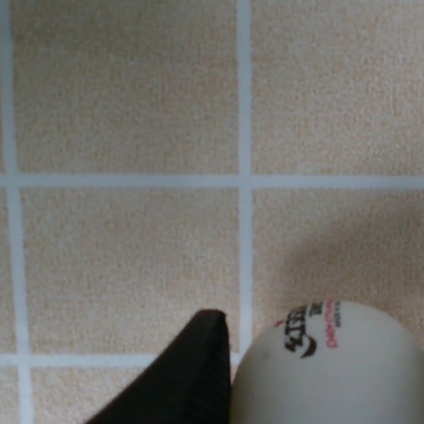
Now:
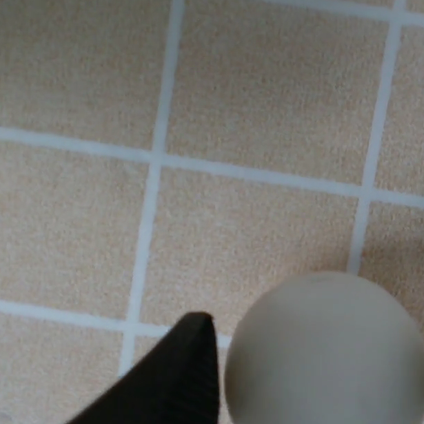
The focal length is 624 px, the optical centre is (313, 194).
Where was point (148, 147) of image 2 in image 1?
[13, 350]
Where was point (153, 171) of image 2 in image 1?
[23, 373]
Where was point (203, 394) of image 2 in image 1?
on the gripper
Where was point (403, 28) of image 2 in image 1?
[253, 191]
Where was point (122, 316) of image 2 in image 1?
out of view
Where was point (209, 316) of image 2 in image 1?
on the gripper
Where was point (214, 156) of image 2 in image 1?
[83, 348]
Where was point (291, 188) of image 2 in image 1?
hidden
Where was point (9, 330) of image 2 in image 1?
out of view
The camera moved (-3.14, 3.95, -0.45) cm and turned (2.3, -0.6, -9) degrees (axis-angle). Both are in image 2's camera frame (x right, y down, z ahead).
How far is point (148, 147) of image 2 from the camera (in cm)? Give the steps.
Same point in image 1: (13, 350)
Lens distortion: small
With the camera's turn undone = (13, 350) rotated by (-2.3, 0.6, 9) degrees = (-4, 327)
Shift in y = 327 - 147 = 180 px
Pixels from centre = 327 - 194 = 133 px
Depth = (focal length · move down - pixels from centre · move ahead) / shift = (624 · 3.95 - 133 · (-0.45)) / 180 = (2464.8 - (-59.85)) / 180 = 2524.65 / 180 = 14.0 cm
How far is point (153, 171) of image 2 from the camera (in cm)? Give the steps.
Same point in image 1: (23, 373)
Lens distortion: small
With the camera's turn undone = (23, 373) rotated by (-2.3, 0.6, 9) degrees = (1, 352)
Shift in y = 352 - 171 = 181 px
Pixels from centre = 352 - 194 = 158 px
Depth = (focal length · move down - pixels from centre · move ahead) / shift = (624 · 3.95 - 158 · (-0.45)) / 181 = (2464.8 - (-71.1)) / 181 = 2535.9 / 181 = 14.0 cm
